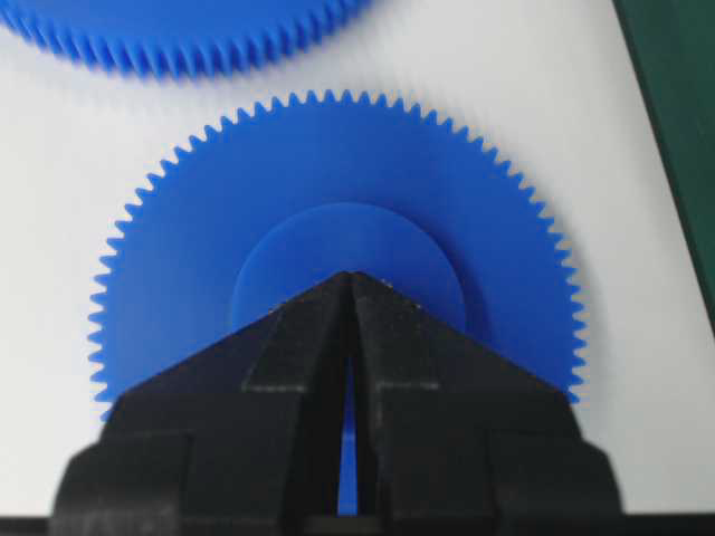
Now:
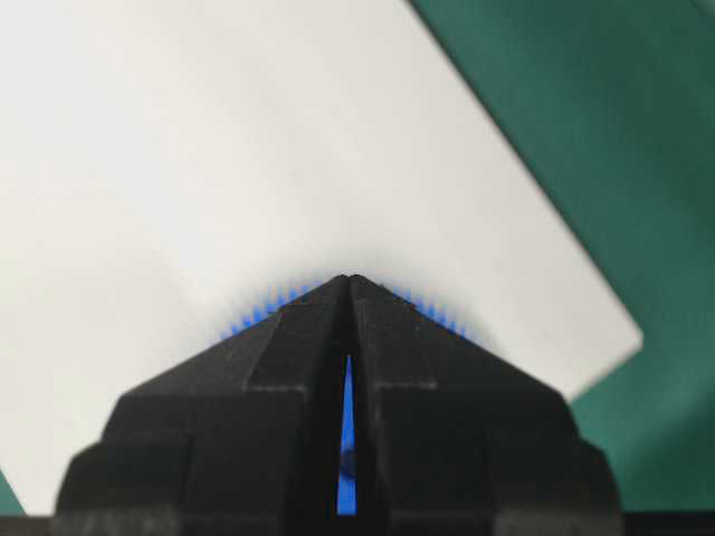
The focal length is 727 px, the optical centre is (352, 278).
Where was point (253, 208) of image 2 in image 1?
out of view
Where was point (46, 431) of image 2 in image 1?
out of view
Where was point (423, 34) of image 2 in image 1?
out of view
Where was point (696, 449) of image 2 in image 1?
out of view
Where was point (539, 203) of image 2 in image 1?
out of view
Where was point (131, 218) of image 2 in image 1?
out of view
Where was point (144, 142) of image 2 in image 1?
out of view
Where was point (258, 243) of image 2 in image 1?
out of view
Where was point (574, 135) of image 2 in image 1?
out of view
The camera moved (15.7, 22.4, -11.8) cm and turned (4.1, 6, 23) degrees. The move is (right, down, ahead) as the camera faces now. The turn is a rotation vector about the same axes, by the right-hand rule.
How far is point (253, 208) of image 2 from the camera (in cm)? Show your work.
Same point in image 1: out of view, so can't triangulate
Depth ~ 28.9 cm
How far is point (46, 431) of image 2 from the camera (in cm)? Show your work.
Same point in image 1: out of view, so can't triangulate
Depth ~ 25.9 cm
